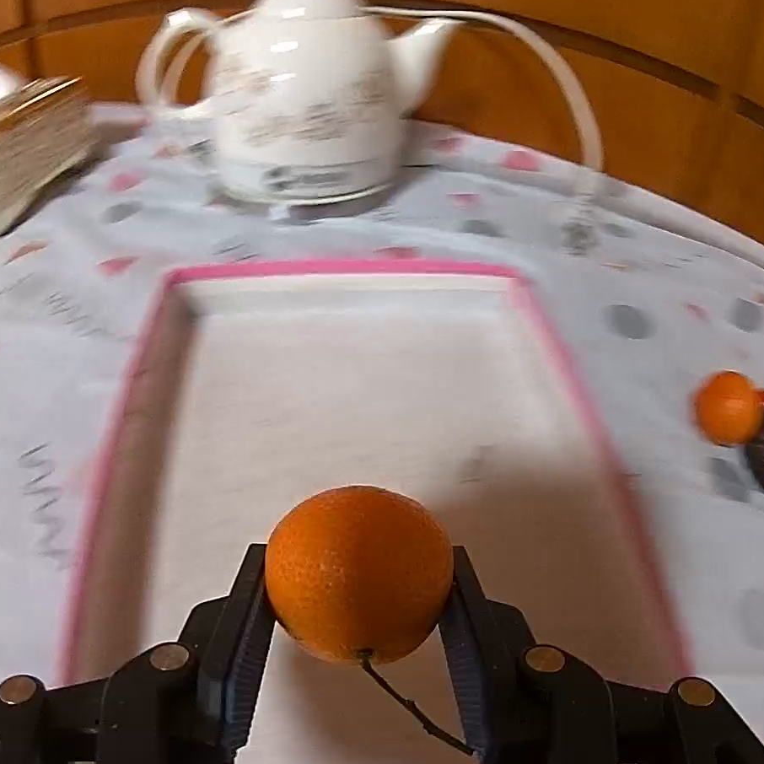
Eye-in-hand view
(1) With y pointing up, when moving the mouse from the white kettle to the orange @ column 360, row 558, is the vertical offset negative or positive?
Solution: Negative.
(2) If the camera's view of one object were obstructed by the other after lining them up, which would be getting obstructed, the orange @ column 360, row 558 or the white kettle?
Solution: The white kettle.
